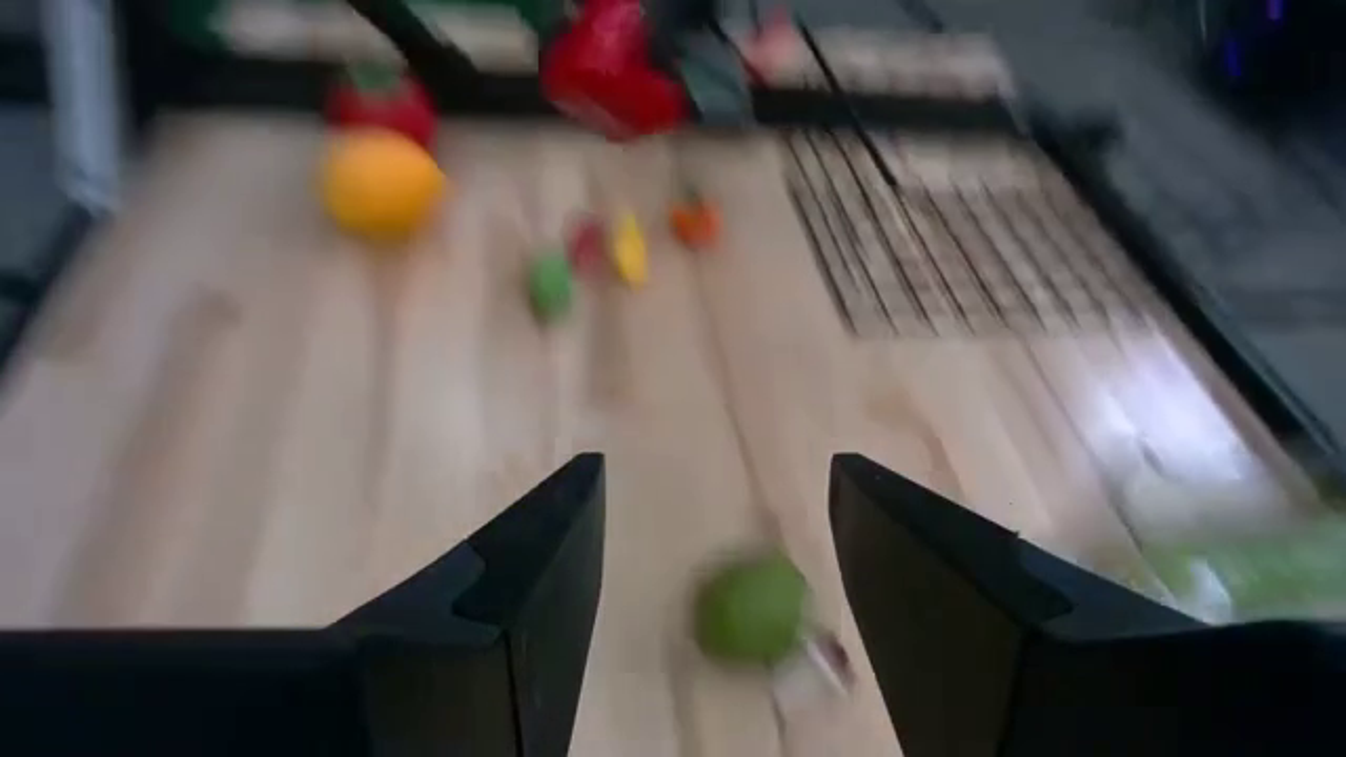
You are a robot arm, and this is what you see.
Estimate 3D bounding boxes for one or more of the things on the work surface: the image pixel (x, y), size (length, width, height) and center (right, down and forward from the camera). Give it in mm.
1. green round fruit: [549, 278]; [29, 27, 25]; [-73, -52, 412] mm

